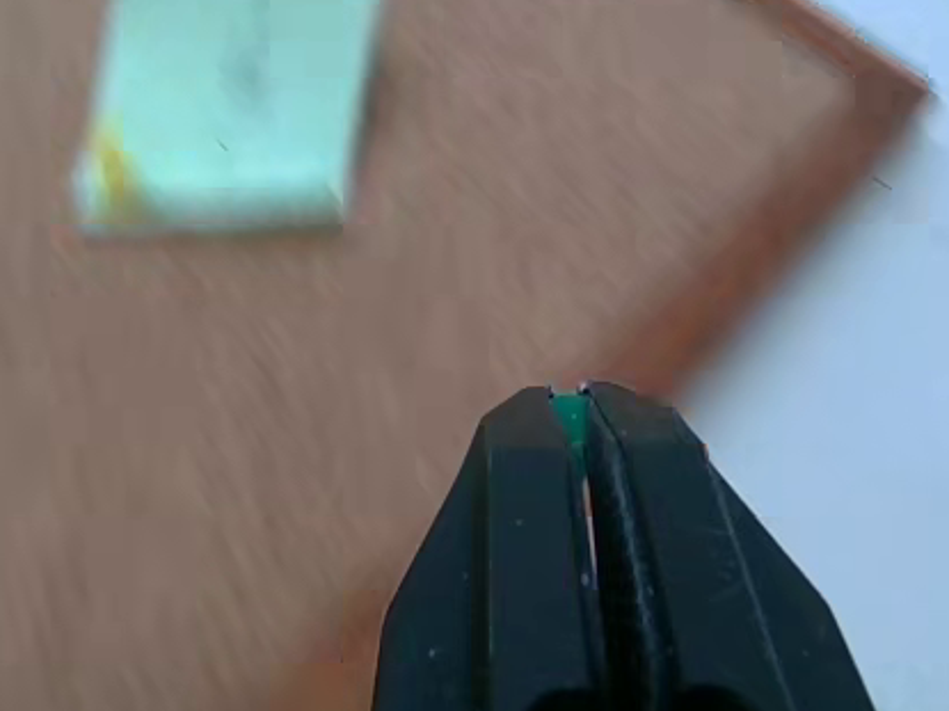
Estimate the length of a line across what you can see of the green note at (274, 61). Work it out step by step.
Actual span ≈ 5.1 cm
Opposite edges: (107, 34), (367, 77)
Span in the image = √((367 - 107)² + (77 - 34)²) = 264 px
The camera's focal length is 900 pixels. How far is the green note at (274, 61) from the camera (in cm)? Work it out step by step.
Distance = focal length × actual span / span in the image = 900 × 5.1 / 264 = 17.4 cm
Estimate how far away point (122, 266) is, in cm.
16.6
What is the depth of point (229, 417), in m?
0.15
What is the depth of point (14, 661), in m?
0.13
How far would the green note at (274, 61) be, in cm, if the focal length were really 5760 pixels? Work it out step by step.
Distance = focal length × actual span / span in the image = 5760 × 5.1 / 264 = 111.3 cm
